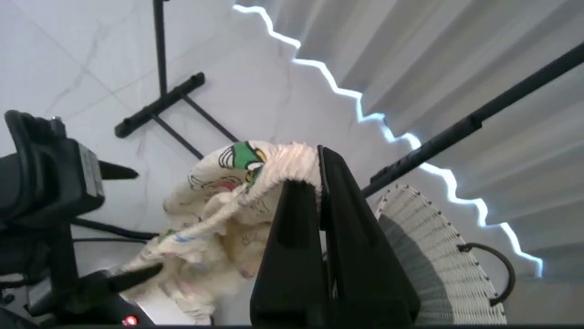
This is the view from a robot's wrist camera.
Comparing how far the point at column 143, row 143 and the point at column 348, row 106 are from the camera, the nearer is the point at column 143, row 143.
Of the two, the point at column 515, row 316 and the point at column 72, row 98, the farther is the point at column 515, row 316.
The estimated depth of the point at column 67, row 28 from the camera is 112.2 centimetres.
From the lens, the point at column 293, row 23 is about 146.6 centimetres away.
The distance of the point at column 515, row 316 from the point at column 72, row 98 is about 193.3 centimetres.
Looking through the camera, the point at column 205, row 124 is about 115.2 centimetres away.
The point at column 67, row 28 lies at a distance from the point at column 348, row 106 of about 122.0 centimetres.
